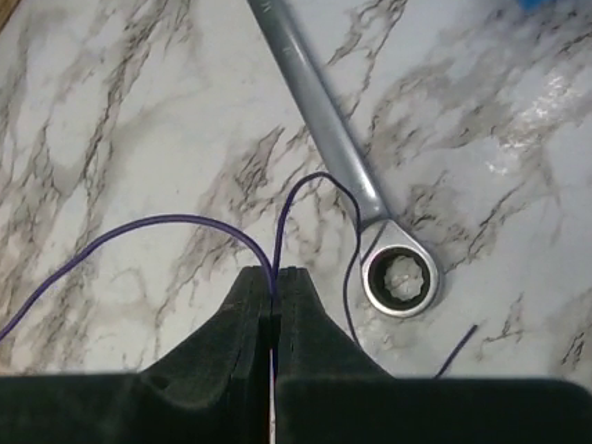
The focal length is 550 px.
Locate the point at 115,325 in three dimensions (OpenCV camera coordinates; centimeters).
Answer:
(-11.0, 6.3, 33.2)

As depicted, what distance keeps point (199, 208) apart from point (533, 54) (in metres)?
0.185

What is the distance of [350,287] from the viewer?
265mm

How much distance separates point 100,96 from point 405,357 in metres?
0.245

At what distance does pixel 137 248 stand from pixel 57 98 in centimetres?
12.3

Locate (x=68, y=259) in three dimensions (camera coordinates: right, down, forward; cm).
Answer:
(-14.7, 2.4, 35.2)

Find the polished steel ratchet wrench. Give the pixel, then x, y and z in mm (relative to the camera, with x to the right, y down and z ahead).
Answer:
(318, 112), at (11, -55, 271)

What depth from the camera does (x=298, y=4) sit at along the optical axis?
282mm

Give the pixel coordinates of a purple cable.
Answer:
(136, 224)

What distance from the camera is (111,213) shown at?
337mm

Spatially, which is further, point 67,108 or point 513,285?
point 67,108

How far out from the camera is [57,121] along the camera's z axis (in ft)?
1.186

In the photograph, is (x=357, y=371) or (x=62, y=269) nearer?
(x=357, y=371)

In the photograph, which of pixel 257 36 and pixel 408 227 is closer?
pixel 408 227

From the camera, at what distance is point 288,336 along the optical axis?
0.095 metres

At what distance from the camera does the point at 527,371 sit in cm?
22.8

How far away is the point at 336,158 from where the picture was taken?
0.265 meters

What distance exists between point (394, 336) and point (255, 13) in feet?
0.601

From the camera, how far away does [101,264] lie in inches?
13.34
